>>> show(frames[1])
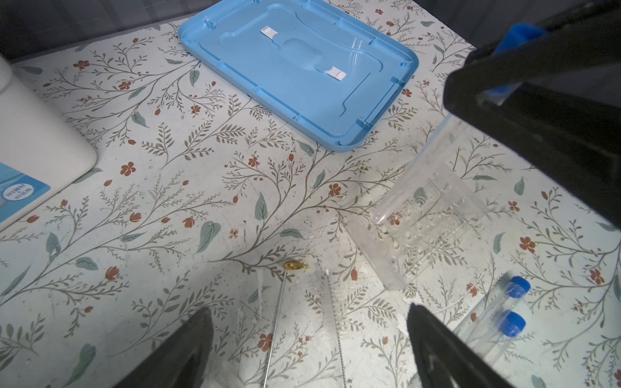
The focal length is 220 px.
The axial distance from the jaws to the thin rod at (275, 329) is 0.065 m.
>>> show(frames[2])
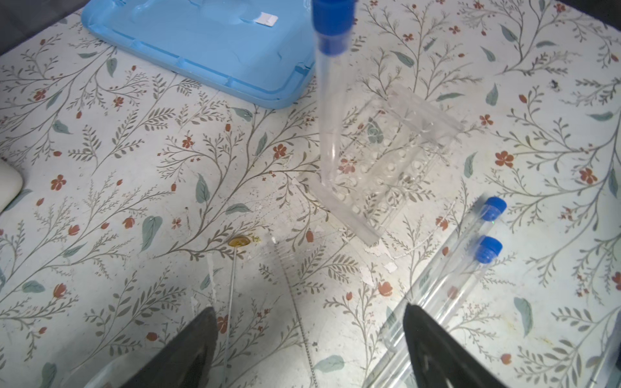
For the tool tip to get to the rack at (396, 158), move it 0.093 m right, 0.016 m up and 0.160 m forward.
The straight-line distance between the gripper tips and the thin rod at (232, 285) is 0.126 m.
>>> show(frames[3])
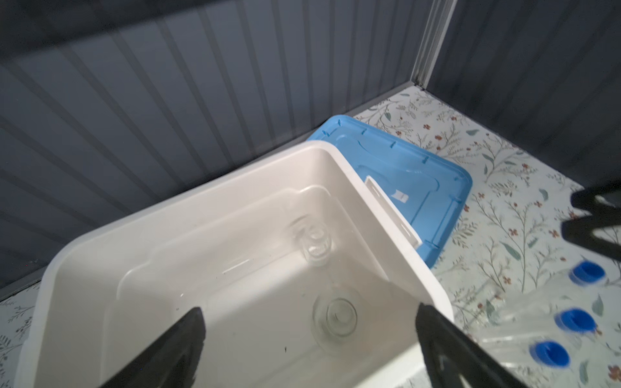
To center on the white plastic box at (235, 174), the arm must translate left.
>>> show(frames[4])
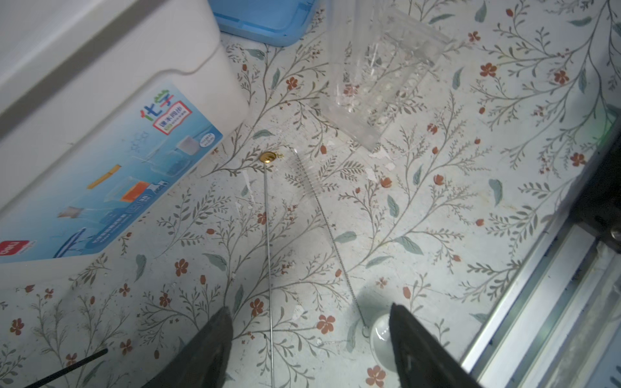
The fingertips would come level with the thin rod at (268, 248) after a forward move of 0.126 m.
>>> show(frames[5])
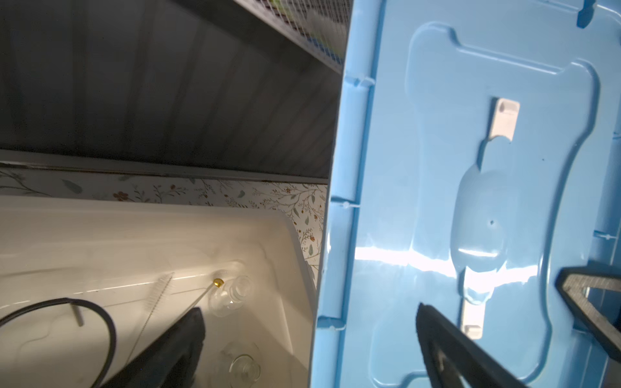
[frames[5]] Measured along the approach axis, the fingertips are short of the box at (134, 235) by 0.131 m.
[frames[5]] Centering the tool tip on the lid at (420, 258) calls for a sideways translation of 0.075 m right.
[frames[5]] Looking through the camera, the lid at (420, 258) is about 0.146 m away.
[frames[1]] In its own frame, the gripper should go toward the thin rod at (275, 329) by 0.031 m left and 0.104 m down.
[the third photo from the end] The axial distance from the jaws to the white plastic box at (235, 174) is 0.180 m.
